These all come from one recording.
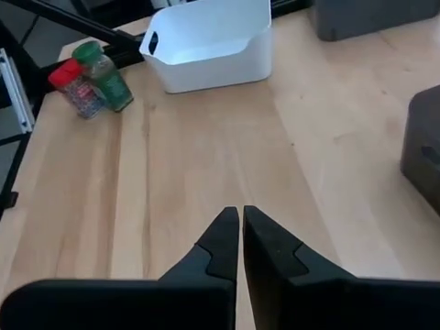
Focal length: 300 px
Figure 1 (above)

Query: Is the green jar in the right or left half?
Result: left
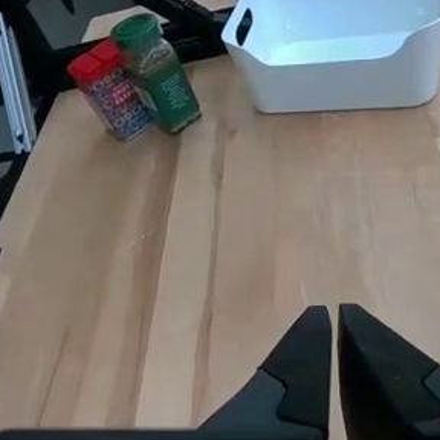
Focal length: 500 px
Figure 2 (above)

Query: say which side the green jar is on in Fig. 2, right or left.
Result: left
